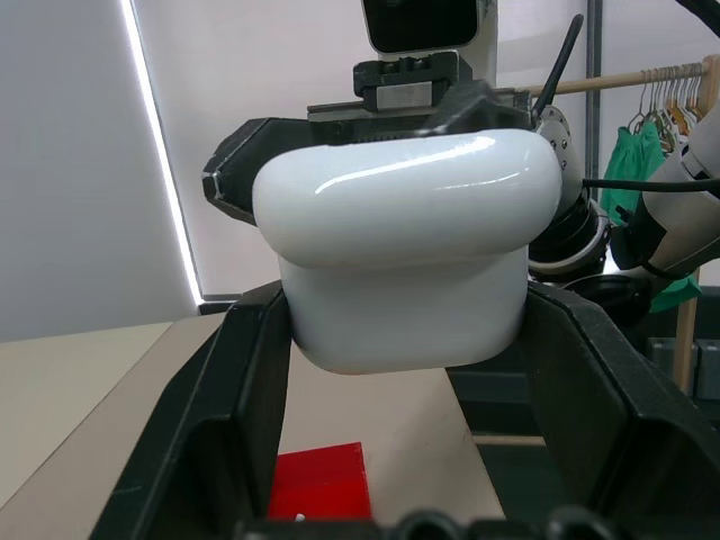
Q: Could you estimate how far the point at column 443, row 334 is from the camera?
A: 9.0 centimeters
Q: Determine the distance from the wooden rail at column 631, row 79 to the point at column 575, row 269.
A: 68.5 centimeters
Q: Could you estimate how far the wooden rail at column 631, row 79 is from the camera?
A: 78.5 centimeters
Q: From this vantage point, how far off is the point at column 575, row 269?
A: 30.1 centimeters
Q: distance from camera to the point at column 483, row 198?
A: 6.8 centimeters
Q: Tell which is farther away: the point at column 413, row 413 or the point at column 447, row 357.
A: the point at column 413, row 413
Q: Depth estimate for the point at column 476, row 230, please.
A: 7.1 centimeters
Q: What is the Euclidean distance between the point at column 443, row 334 and the point at column 476, row 230?
A: 2.8 centimeters
